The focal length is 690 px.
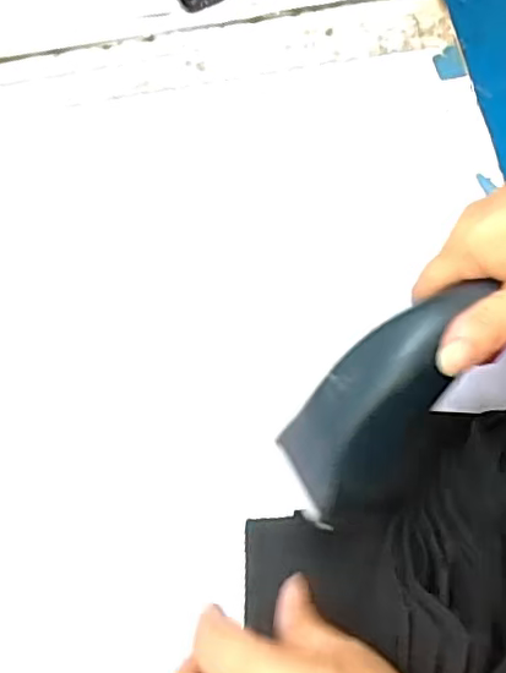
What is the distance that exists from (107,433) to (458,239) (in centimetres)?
37.6

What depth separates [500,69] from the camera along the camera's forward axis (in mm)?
1595

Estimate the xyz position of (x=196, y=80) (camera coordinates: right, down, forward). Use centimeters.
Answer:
(-4.4, -20.3, 53.6)

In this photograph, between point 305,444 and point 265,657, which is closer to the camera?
point 265,657

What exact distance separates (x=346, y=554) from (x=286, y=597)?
1.85 inches

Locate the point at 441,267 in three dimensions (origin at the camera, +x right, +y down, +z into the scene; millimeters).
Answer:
(92, -34, 324)

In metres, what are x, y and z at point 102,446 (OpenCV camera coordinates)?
(-0.118, 0.085, 0.599)

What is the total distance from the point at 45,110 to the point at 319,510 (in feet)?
1.286

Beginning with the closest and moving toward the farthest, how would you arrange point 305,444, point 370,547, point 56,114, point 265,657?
point 265,657
point 305,444
point 370,547
point 56,114

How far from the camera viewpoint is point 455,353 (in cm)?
29.7

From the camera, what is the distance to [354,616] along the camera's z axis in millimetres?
383

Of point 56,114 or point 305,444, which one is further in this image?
point 56,114

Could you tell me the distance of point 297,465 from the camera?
14.16 inches

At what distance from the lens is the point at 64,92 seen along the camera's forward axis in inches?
22.00

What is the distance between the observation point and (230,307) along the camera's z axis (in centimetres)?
59.9

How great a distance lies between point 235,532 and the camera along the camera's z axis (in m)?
0.588

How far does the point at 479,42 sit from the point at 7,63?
1400 millimetres

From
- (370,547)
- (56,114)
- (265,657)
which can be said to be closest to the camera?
(265,657)

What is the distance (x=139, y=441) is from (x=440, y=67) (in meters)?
0.387

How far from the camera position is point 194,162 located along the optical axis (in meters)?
0.550

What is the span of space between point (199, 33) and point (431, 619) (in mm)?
464

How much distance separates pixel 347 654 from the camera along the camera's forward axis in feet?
1.053
